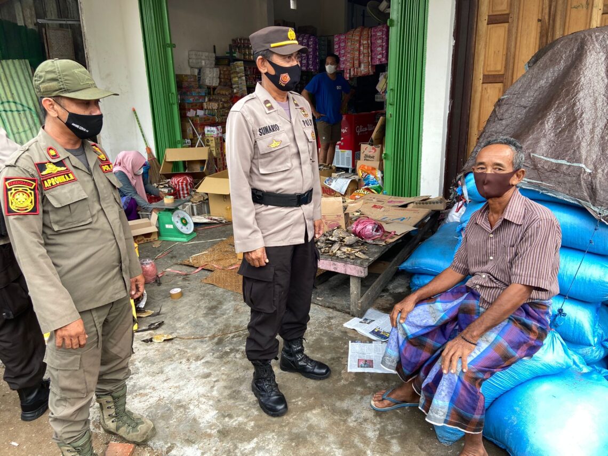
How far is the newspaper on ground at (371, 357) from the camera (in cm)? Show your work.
Edge pixels: (347, 370), (394, 371)
Real size ≈ 30.5 cm
Size in pixels = √((394 - 347)² + (371 - 370)²) = 47 px
Focal length ≈ 440 px
Depth = focal length × real size / size in pixels = 440 × 30.5 / 47 = 285.5 cm
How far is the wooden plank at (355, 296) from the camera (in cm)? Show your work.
Edge pixels: (355, 276), (355, 316)
Real size ≈ 31.1 cm
Size in pixels = 316 - 276 = 40 px
Depth = focal length × real size / size in pixels = 440 × 31.1 / 40 = 342.1 cm
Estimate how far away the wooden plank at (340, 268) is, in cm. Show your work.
Edge pixels: (318, 262), (368, 272)
Real size ≈ 38.6 cm
Size in pixels = √((368 - 318)² + (272 - 262)²) = 51 px
Depth = focal length × real size / size in pixels = 440 × 38.6 / 51 = 333.0 cm
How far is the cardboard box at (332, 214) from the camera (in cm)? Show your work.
Edge pixels: (333, 196), (333, 229)
Real size ≈ 30.0 cm
Size in pixels = 229 - 196 = 33 px
Depth = focal length × real size / size in pixels = 440 × 30.0 / 33 = 400.0 cm
